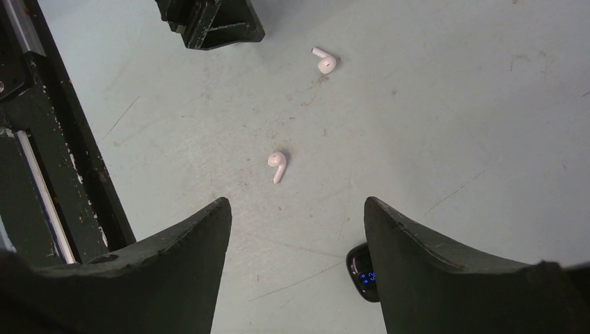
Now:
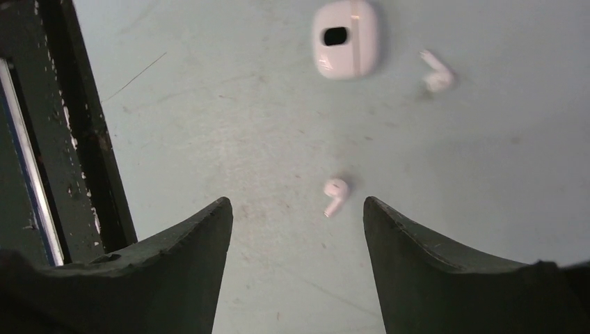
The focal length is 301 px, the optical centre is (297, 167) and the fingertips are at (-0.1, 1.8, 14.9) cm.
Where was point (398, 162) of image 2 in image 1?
[317, 129]
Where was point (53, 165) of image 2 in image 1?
[66, 201]
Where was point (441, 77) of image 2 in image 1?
[327, 61]
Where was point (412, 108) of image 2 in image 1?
[316, 89]
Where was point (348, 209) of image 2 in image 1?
[291, 174]
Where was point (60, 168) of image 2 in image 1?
[72, 201]
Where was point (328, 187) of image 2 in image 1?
[269, 159]
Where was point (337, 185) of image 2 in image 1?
[276, 155]
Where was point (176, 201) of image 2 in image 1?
[162, 204]
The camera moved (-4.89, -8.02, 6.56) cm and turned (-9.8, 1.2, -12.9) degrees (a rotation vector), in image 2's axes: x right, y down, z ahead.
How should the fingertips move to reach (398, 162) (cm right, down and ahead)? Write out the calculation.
In image 1: (317, 129)
Lens distortion: small
With the camera's turn undone = (317, 129) rotated by (9.8, -1.2, 12.9) degrees = (325, 81)
Disparity in y = 81 − 162 = -81 px
Pixels from centre = 81 − 167 = -86 px
Depth = (focal length × move down − pixels from centre × move ahead) ÷ disparity = (301 × (-8.02) − (-86) × 6.56) ÷ (-81) = (-2414.02 − (-564.16)) ÷ (-81) = -1849.86 ÷ (-81) = 22.8 cm
Right of the camera = (x − centre x) × depth ÷ focal length = (398 − 297) × 22.8 ÷ 301 = 7.7 cm
Down from the camera = (y − centre y) × depth ÷ focal length = (162 − 167) × 22.8 ÷ 301 = -0.4 cm
Offset = (right, down, depth) − fingertips = (7.7, -0.4, 22.8) − (-0.1, 1.8, 14.9) = (7.8, -2.2, 7.9) cm
Between the fingers? no
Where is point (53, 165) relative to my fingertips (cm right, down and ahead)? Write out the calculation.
In image 1: (66, 201)
Lens distortion: small
With the camera's turn undone = (66, 201) rotated by (9.8, -1.2, 12.9) degrees = (57, 95)
Disparity in y = 95 − 165 = -70 px
Pixels from centre = 95 − 167 = -72 px
Depth = (focal length × move down − pixels from centre × move ahead) ÷ disparity = (301 × (-8.02) − (-72) × 6.56) ÷ (-70) = (-2414.02 − (-472.32)) ÷ (-70) = -1941.7 ÷ (-70) = 27.7 cm
Right of the camera ≈ -22.8 cm
Down from the camera ≈ -0.2 cm
Offset = (right, down, depth) − fingertips = (-22.8, -0.2, 27.7) − (-0.1, 1.8, 14.9) = (-22.7, -2.0, 12.8) cm
Between the fingers? no
